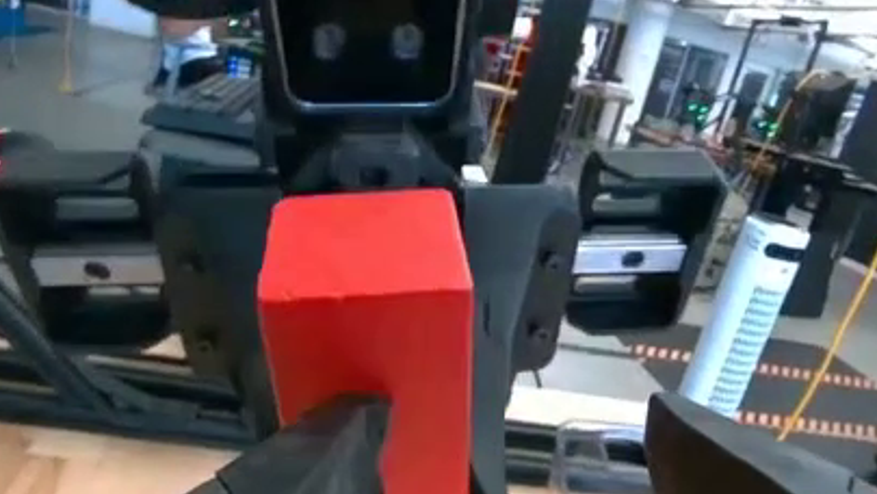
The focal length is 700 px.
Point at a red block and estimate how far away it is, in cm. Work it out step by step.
Position in the image: (364, 284)
Edge pixels: (274, 380), (470, 368)
Span in pixels = √((470 - 274)² + (380 - 368)²) = 196 px
Actual span ≈ 2.9 cm
Distance from the camera = focal length × actual span / span in pixels = 700 × 2.9 / 196 = 10.4 cm
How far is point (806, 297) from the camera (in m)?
4.259
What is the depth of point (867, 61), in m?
4.840
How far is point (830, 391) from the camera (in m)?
3.316
